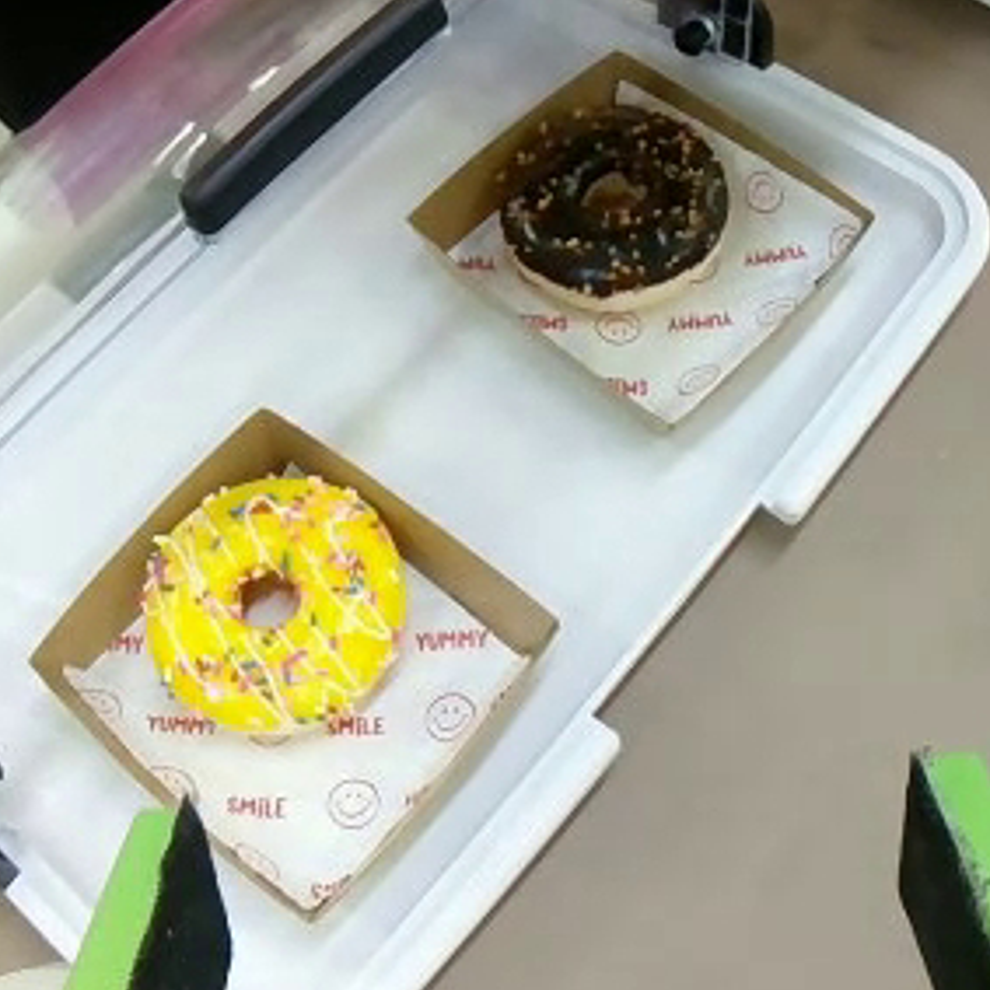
Question: the yellow donut near (302,533) how wide
[A] 6 cm
[B] 9 cm
Answer: [B] 9 cm

Question: Planning a pinch grasp: is the dark chocolate donut near (613,194) narrower than the 3.8 cm finger gap?
[A] Yes
[B] No
Answer: [B] No

Question: How far from the camera would you say the yellow donut near (302,533) is?
[A] 43 cm
[B] 12 cm
[C] 83 cm
[D] 23 cm
Answer: [A] 43 cm

Question: Could you work out the distance between the yellow donut near (302,533) and the dark chocolate donut near (613,194)?
[A] 12 cm
[B] 19 cm
Answer: [B] 19 cm

